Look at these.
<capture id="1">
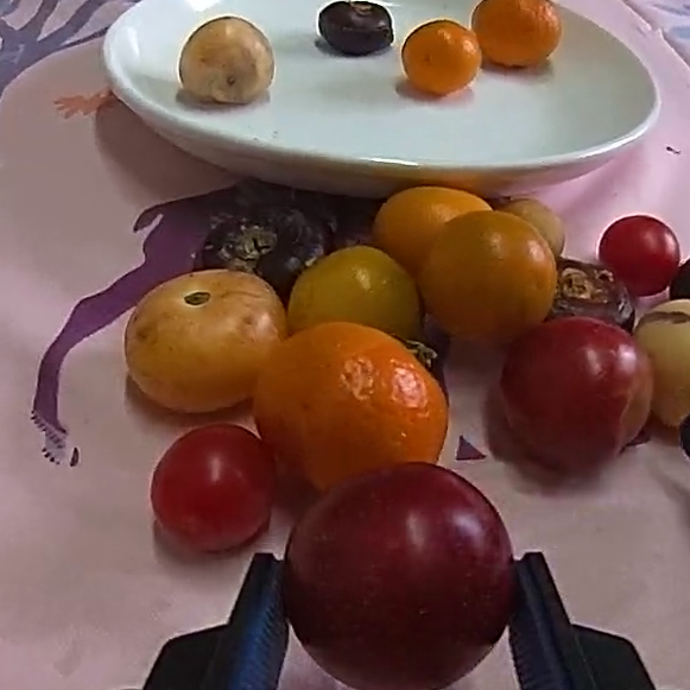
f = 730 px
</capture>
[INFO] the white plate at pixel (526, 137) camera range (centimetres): 30
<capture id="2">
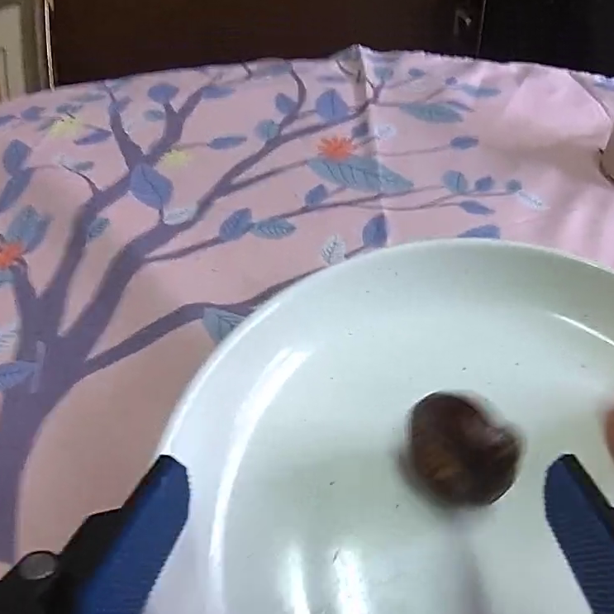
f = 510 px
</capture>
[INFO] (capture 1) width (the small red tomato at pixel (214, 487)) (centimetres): 3
